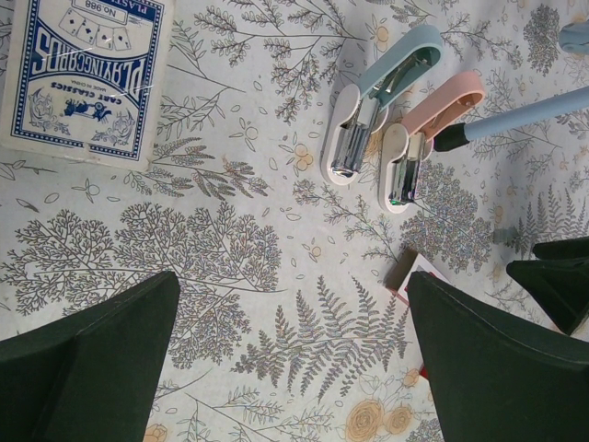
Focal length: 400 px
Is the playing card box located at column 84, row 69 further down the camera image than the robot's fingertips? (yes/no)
No

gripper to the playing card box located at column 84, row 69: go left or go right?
Left

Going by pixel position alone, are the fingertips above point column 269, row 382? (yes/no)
Yes

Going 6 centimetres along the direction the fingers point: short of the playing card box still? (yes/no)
Yes

